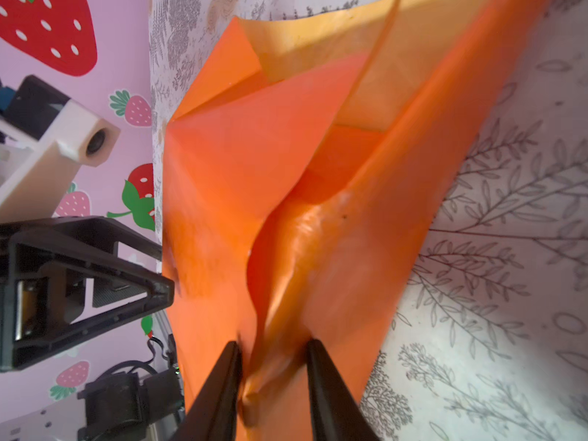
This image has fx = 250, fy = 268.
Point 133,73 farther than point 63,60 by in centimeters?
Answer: The gap is 7.7 cm.
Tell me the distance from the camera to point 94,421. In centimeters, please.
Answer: The depth is 31.7 cm.
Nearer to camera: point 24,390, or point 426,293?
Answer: I'd say point 426,293.
